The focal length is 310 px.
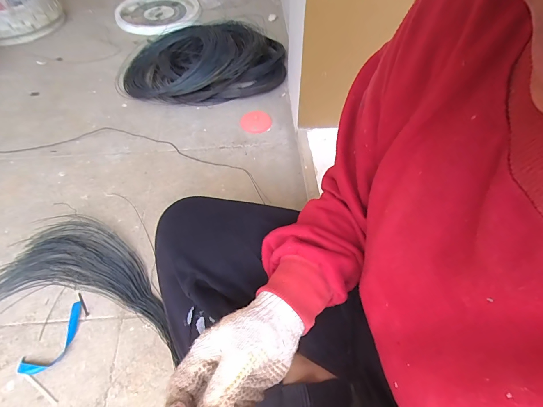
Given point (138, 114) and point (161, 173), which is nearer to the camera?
point (161, 173)

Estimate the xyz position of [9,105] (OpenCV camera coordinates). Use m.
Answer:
(-0.670, -0.251, 0.792)

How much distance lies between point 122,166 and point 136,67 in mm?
365

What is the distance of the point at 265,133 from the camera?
2.561 ft

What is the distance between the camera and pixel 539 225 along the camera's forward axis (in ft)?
0.494

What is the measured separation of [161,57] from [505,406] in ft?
3.291

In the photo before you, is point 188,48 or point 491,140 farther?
point 188,48

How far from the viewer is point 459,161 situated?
0.195m

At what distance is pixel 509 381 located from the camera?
16.5cm

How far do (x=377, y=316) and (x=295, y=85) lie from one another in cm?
74.4

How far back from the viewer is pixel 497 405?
6.59 inches

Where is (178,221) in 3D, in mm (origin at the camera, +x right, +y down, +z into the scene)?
(-121, 23, 404)

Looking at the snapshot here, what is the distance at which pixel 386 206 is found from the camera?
0.262 metres

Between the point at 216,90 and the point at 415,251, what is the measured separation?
0.694 metres

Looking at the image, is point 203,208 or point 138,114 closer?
point 203,208

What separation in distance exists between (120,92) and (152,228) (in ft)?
1.410

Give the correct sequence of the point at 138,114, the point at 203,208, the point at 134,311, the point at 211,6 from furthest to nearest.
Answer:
the point at 211,6
the point at 138,114
the point at 134,311
the point at 203,208

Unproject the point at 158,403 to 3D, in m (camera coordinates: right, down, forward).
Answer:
(-0.165, 0.292, 0.450)

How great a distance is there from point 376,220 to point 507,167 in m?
0.119

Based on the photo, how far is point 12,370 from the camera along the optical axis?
18.45 inches

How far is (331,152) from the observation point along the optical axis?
706 millimetres

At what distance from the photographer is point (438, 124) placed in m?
0.200

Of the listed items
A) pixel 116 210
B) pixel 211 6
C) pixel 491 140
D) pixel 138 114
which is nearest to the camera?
pixel 491 140
